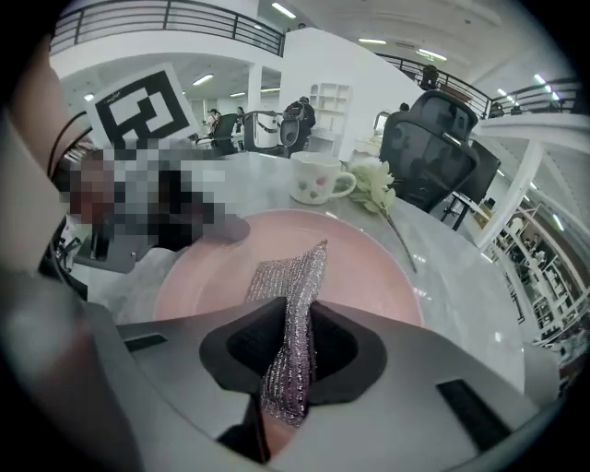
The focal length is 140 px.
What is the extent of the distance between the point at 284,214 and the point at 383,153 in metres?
0.600

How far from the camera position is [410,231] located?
0.847 ft

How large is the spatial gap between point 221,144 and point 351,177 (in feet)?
7.279

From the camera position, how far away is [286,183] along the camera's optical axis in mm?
358

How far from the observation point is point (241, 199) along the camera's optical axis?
0.280m

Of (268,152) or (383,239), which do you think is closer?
(383,239)

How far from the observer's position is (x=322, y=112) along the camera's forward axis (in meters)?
2.705

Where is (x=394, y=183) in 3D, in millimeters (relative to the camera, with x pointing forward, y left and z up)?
(598, -486, 236)

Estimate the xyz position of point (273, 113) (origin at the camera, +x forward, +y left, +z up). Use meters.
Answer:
(2.582, 0.528, 2.640)

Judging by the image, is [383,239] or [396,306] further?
[383,239]

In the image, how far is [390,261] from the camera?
0.503ft

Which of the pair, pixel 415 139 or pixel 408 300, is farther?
pixel 415 139

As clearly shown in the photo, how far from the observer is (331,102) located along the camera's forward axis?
2.475 metres

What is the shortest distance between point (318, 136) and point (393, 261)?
3661 mm

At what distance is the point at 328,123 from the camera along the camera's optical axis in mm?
2795

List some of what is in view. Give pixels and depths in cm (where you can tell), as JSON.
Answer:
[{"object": "scrubber", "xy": [293, 276]}, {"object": "plate", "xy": [374, 268], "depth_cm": 16.2}]

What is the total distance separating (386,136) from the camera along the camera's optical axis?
1.498 feet

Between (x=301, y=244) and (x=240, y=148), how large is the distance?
394.0cm
